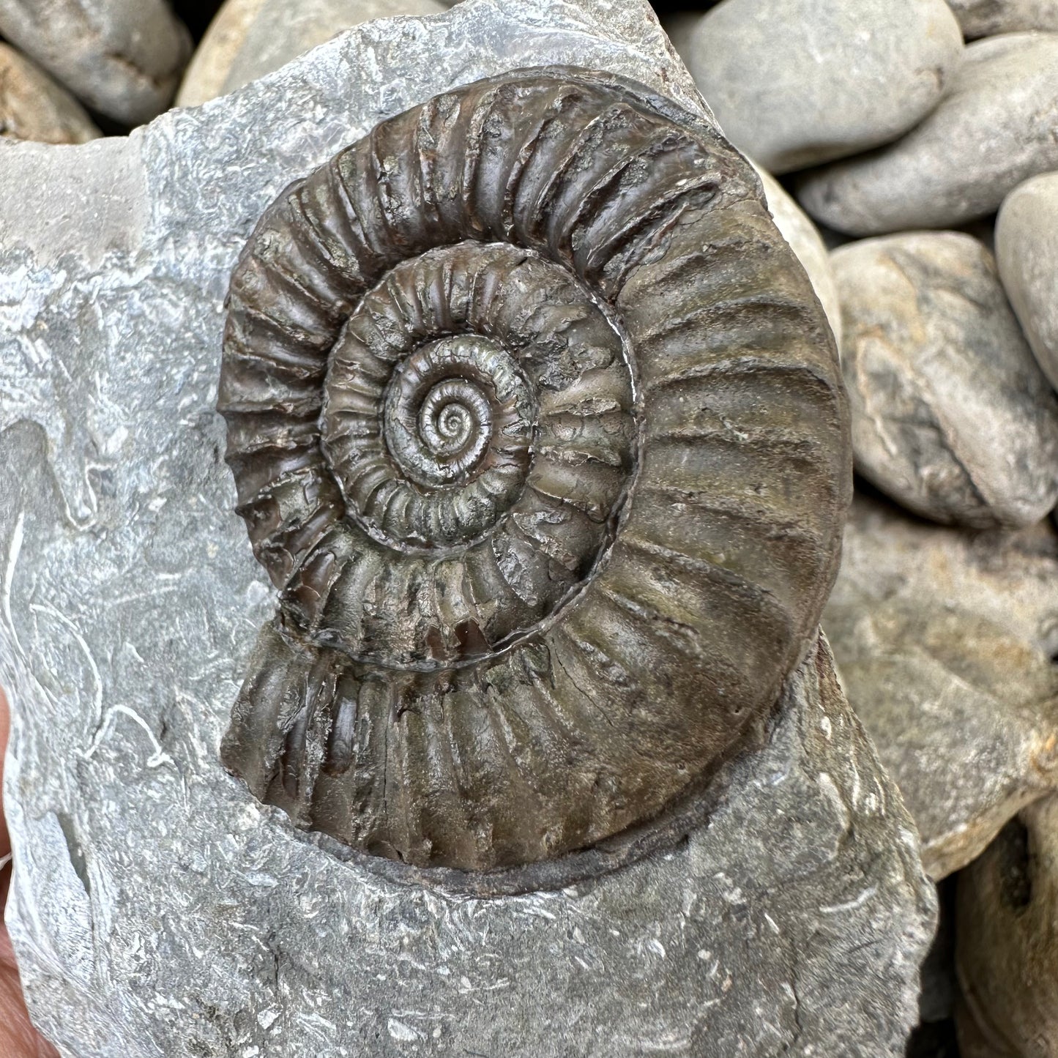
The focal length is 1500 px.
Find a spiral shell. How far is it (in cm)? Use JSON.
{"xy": [523, 475], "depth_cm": 15.5}
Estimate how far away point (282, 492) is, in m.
0.162
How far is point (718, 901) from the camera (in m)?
0.167
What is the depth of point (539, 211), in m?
0.155
